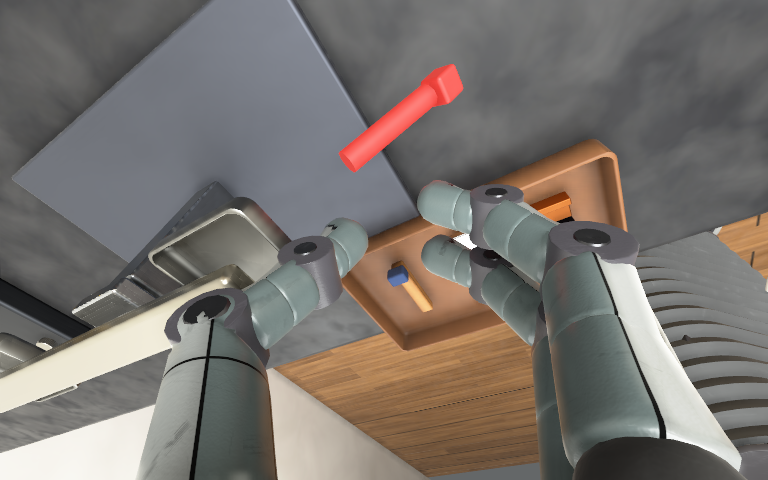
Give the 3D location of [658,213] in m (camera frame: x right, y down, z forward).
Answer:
(0.217, -0.021, 0.257)

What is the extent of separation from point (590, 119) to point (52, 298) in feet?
1.741

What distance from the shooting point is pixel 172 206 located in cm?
25.7

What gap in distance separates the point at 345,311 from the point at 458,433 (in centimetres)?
242.8

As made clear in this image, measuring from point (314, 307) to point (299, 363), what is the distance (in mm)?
1881

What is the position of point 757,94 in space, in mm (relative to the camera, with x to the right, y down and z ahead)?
(231, -90, 201)

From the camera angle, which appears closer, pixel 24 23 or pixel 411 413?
pixel 24 23

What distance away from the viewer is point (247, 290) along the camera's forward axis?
0.089 metres

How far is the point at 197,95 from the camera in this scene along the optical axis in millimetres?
204

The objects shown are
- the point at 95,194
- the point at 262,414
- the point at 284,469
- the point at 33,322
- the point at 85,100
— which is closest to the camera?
the point at 262,414

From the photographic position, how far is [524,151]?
22.9 centimetres

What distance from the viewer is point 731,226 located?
1141 mm

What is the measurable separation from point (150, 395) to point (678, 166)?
677mm

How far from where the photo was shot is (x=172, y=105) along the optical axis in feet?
0.683

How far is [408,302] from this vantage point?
32.8 cm

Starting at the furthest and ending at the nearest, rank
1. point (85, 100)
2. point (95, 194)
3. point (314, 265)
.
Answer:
point (95, 194) → point (85, 100) → point (314, 265)

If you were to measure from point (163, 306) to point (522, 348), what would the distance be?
179.2 cm

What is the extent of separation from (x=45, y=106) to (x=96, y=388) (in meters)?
0.445

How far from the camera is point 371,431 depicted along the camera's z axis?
2347 millimetres

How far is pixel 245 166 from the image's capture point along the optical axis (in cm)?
23.3

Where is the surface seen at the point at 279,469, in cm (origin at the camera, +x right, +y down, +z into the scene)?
(-52.7, 115.7, 164.1)

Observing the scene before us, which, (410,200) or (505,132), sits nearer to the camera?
(505,132)

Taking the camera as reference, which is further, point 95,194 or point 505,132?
point 95,194
